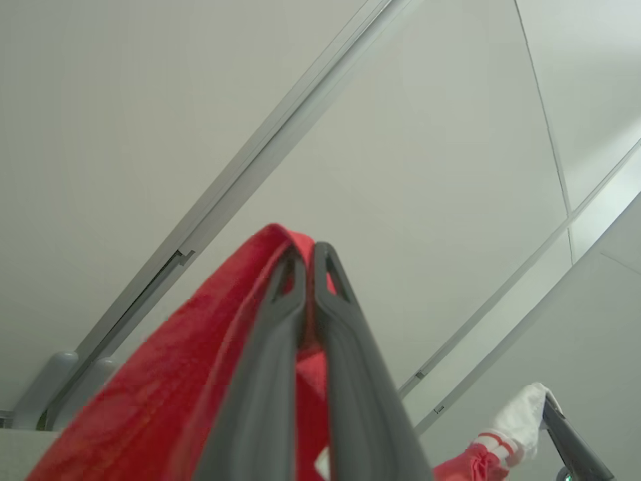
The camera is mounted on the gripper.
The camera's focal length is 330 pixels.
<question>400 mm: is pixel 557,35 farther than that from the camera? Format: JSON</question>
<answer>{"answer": true}</answer>
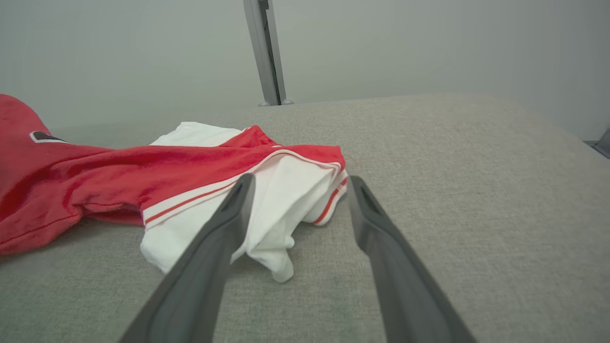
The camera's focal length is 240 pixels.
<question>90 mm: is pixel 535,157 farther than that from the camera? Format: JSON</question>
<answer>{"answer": true}</answer>
